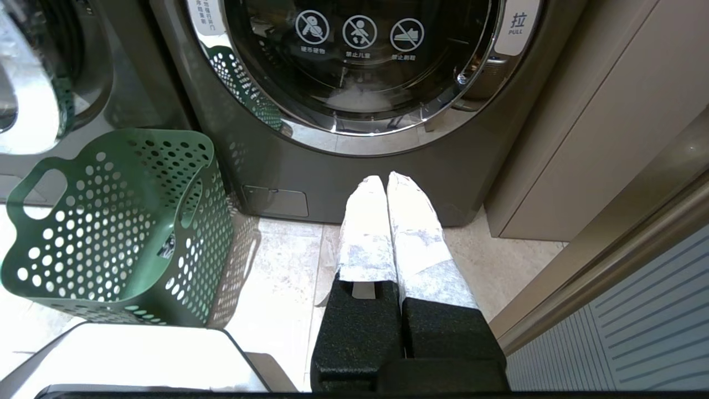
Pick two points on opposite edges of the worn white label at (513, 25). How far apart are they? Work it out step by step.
Real size ≈ 4.9 cm
Edges: (501, 22), (531, 30)
Apparent size = √((531 − 501)² + (30 − 22)²) = 31 px
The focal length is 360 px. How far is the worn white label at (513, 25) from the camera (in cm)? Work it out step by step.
Depth = focal length × real size ÷ apparent size = 360 × 4.9 ÷ 31 = 56.9 cm
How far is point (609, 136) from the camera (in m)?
0.666
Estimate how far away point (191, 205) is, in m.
0.674
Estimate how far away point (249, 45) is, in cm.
58.7
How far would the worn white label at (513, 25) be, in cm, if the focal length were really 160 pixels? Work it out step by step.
Depth = focal length × real size ÷ apparent size = 160 × 4.9 ÷ 31 = 25.3 cm
